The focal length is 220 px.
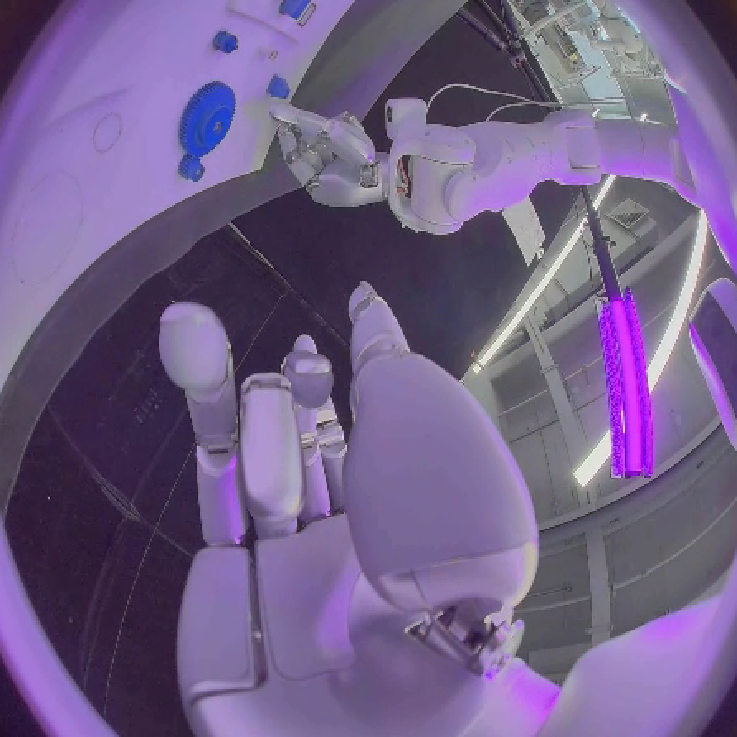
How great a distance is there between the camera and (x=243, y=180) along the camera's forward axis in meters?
0.262

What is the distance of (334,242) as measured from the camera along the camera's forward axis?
2.879ft

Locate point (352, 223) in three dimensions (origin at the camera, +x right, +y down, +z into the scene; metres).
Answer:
(-0.066, -0.484, 0.859)

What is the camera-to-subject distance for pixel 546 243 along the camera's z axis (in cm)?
97.0

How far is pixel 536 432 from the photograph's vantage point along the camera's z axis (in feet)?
7.468

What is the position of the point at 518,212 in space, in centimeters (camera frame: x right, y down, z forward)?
(76.6, -65.3, 89.4)

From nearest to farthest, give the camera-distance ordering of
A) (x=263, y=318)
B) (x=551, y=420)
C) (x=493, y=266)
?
(x=263, y=318)
(x=493, y=266)
(x=551, y=420)

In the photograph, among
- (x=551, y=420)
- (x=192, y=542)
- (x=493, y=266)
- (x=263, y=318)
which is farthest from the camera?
(x=551, y=420)

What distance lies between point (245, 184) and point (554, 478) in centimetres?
312.1

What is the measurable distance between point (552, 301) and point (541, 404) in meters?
1.138

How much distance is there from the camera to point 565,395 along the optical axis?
5.561 feet

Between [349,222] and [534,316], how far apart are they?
274.3 cm

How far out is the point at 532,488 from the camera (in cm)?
206.6

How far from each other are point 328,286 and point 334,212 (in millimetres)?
257

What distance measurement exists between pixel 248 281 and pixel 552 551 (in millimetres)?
2339

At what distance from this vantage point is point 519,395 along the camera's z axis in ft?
8.200

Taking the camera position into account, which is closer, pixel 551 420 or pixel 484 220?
pixel 484 220

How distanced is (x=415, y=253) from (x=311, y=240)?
45.6 centimetres

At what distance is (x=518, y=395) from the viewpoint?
8.275ft

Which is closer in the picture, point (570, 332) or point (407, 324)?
point (407, 324)

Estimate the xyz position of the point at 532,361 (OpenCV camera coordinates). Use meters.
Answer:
(2.149, -0.096, 2.452)

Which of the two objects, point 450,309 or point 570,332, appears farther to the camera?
point 570,332

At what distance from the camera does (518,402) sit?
2.494m
